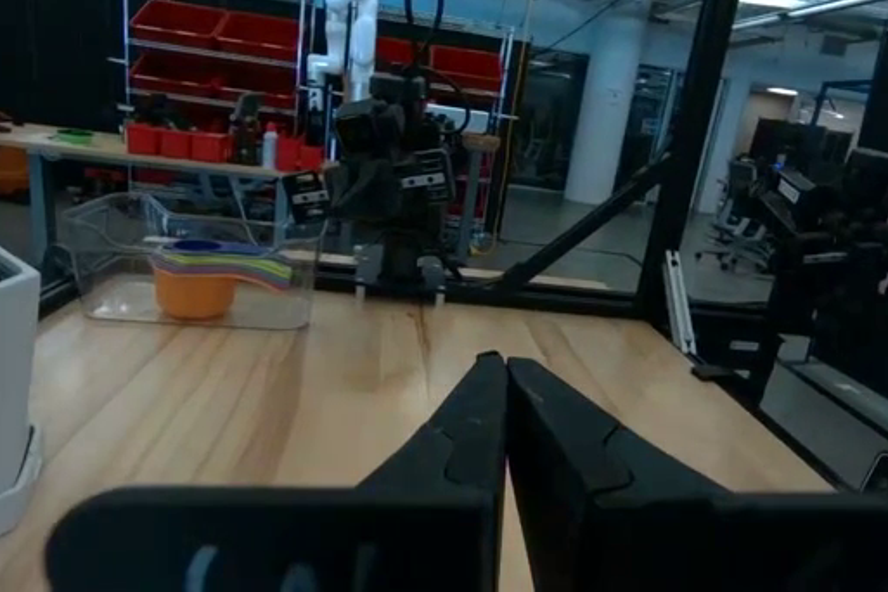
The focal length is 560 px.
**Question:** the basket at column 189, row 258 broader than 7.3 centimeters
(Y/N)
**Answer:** Y

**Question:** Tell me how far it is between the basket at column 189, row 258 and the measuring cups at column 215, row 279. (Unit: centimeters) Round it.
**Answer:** 3 centimeters

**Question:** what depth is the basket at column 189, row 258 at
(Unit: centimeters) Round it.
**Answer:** 58 centimeters

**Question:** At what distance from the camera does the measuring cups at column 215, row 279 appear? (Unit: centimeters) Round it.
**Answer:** 60 centimeters

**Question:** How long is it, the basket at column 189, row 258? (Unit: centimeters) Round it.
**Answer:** 25 centimeters

